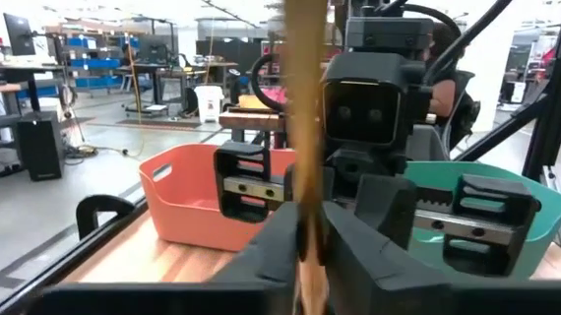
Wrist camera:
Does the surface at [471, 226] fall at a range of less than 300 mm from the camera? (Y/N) Y
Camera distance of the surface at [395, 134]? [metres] 0.193 m
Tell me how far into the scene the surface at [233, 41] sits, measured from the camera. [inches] 202.0 in
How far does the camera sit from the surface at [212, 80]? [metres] 5.438 m
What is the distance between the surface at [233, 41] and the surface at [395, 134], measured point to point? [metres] 5.332 m
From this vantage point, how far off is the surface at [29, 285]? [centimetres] 37.6 cm
